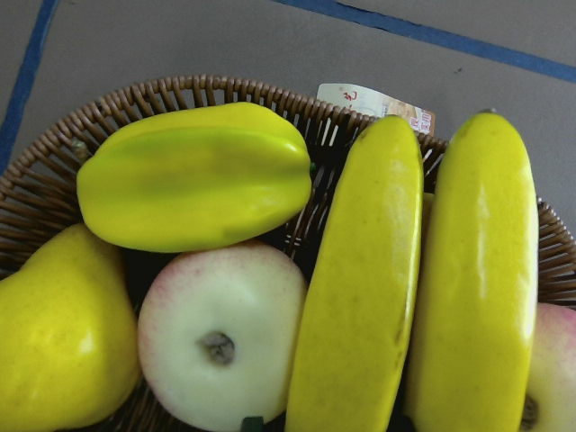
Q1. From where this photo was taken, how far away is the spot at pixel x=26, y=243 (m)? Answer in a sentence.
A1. Seen from the camera, the spot at pixel x=26, y=243 lies at a depth of 0.197 meters.

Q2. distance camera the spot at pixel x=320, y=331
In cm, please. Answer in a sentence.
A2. The distance between the lens and the spot at pixel x=320, y=331 is 13.9 centimeters.

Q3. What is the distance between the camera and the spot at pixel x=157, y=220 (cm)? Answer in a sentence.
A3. The distance between the lens and the spot at pixel x=157, y=220 is 16.5 centimeters.

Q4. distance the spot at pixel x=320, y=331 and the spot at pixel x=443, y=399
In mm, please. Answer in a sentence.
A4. The straight-line distance between the spot at pixel x=320, y=331 and the spot at pixel x=443, y=399 is 44 millimeters.

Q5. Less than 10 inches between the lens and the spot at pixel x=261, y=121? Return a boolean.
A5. true

